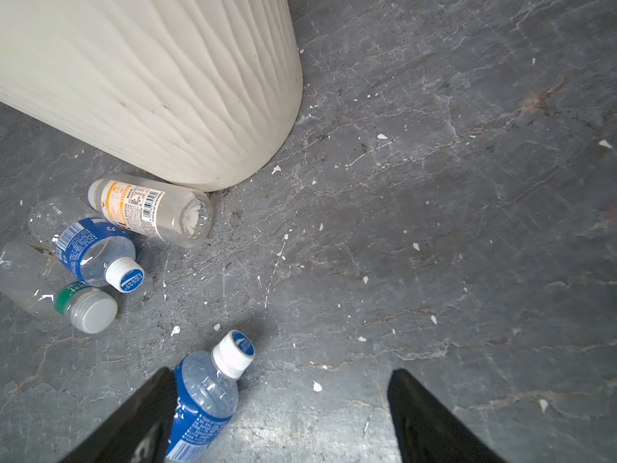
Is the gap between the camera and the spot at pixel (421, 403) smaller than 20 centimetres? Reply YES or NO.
YES
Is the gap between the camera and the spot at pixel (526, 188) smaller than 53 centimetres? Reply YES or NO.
YES
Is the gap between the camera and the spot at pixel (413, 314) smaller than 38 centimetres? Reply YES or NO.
YES
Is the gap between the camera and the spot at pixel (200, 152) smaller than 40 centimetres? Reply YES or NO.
YES
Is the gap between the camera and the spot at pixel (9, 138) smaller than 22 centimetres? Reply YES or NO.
NO
